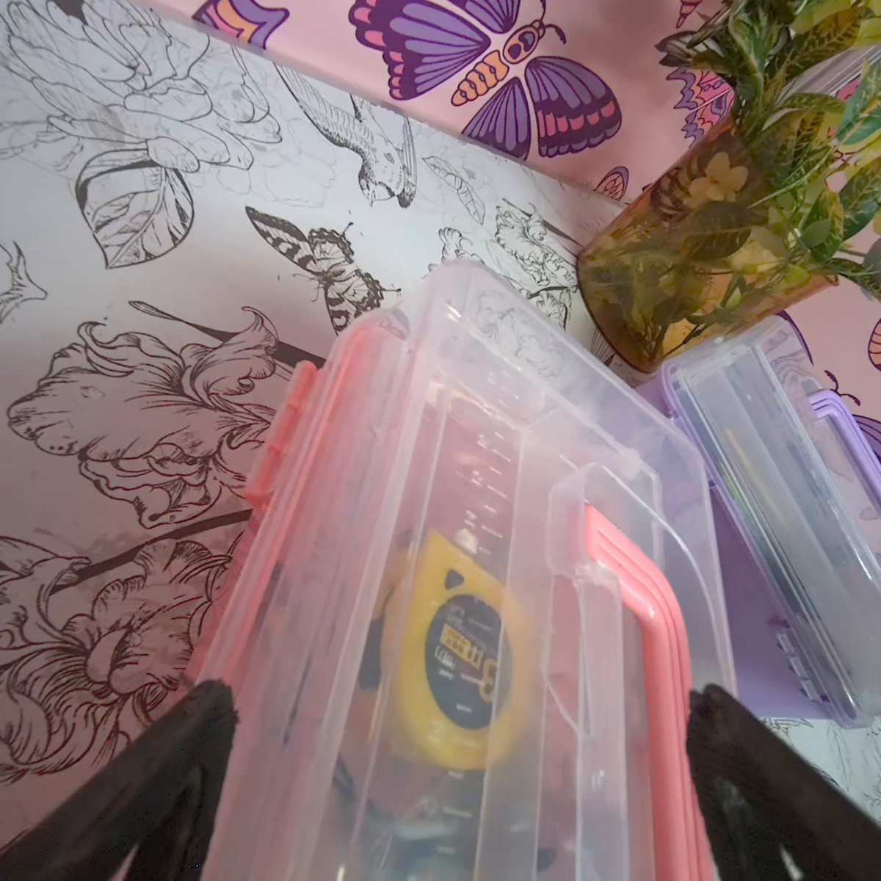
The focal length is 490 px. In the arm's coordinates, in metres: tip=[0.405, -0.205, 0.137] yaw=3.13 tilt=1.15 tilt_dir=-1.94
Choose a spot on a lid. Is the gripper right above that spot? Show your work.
Lid: at (837, 628)
Spot straight below the gripper: (252, 734)
Gap right in the picture: about 0.329 m
Gap up in the picture: about 0.061 m
Picture right, in the arm's axes = (cos(yaw), sin(yaw)) = (cos(3.13), sin(3.13)) = (-1.000, 0.012)
Picture up, in the arm's axes = (-sin(yaw), cos(yaw)) = (-0.012, -1.000)
Move = gap right * picture right + gap up * picture up = 0.329 * (-1.000, 0.012) + 0.061 * (-0.012, -1.000) = (-0.330, -0.057) m
Goal = tip + move = (0.405, -0.205) + (-0.330, -0.057) = (0.075, -0.262) m
Distance to move = sqrt((-0.330)^2 + (-0.057)^2) = 0.335 m
Lined up (within 0.02 m)? 0.335 >= 0.02, so no
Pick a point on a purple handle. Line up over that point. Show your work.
Purple handle: at (827, 405)
Spot straight below the gripper: (252, 734)
Gap right in the picture: about 0.339 m
Gap up in the picture: about 0.206 m
Picture right, in the arm's axes = (cos(yaw), sin(yaw)) = (cos(3.13), sin(3.13)) = (-1.000, 0.012)
Picture up, in the arm's axes = (-sin(yaw), cos(yaw)) = (-0.012, -1.000)
Move = gap right * picture right + gap up * picture up = 0.339 * (-1.000, 0.012) + 0.206 * (-0.012, -1.000) = (-0.341, -0.202) m
Goal = tip + move = (0.405, -0.205) + (-0.341, -0.202) = (0.064, -0.407) m
Distance to move = sqrt((-0.341)^2 + (-0.202)^2) = 0.396 m
Lined up already (within 0.02 m)? 0.396 >= 0.02, so no
